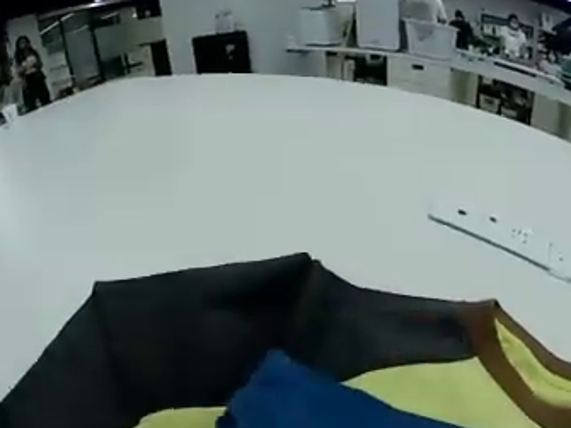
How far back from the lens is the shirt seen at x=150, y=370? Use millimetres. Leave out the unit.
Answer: 172
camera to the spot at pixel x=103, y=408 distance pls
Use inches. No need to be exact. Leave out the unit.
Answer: 6
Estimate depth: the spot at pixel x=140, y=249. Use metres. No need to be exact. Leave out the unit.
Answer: 0.28
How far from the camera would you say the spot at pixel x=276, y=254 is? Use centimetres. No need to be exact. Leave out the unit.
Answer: 27
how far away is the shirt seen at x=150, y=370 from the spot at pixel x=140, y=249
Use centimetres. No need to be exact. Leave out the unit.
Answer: 13
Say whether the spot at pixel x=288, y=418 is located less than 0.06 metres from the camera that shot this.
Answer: No
